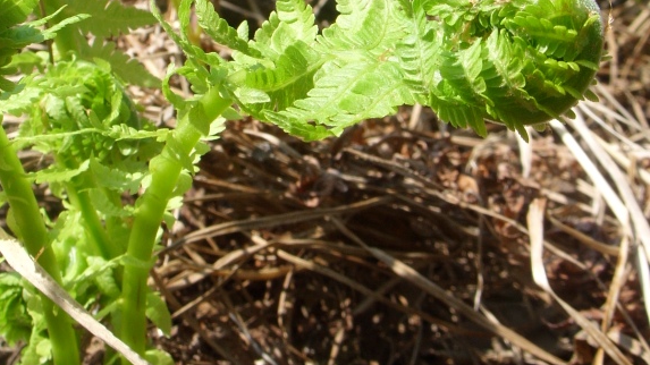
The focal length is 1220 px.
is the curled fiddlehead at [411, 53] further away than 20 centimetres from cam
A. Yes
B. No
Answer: A.
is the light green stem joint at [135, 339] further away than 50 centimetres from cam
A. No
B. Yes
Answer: A.
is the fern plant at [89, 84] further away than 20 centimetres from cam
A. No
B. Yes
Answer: B.
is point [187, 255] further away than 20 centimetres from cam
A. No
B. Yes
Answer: B.
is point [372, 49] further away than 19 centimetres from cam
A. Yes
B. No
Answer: A.
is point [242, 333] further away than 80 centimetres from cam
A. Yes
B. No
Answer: B.
